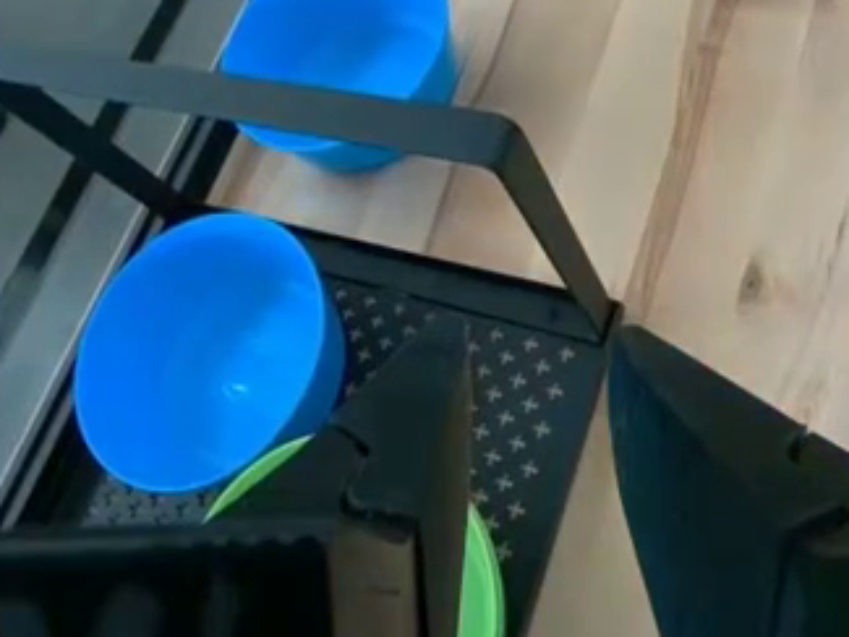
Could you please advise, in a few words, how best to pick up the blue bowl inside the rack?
Gently pinch its rim.

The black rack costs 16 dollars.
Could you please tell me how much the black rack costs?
The black rack costs 16 dollars.

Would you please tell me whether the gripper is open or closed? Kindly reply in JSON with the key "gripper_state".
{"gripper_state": "open"}

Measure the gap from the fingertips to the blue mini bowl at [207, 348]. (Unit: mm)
319 mm

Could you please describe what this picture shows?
A gripper's two dark jaws are positioned over a black rack with a perforated base on a wooden surface, with brightly coloured dishes in and beside the rack.

